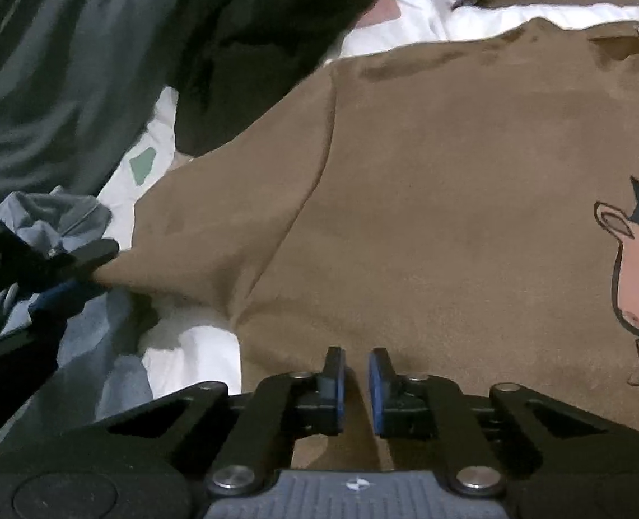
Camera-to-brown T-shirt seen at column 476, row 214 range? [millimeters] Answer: Looks like 198 mm.
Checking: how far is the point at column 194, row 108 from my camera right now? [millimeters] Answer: Around 390 mm.
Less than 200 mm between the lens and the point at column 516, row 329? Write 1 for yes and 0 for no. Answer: 1
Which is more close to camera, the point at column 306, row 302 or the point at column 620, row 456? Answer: The point at column 620, row 456 is closer.
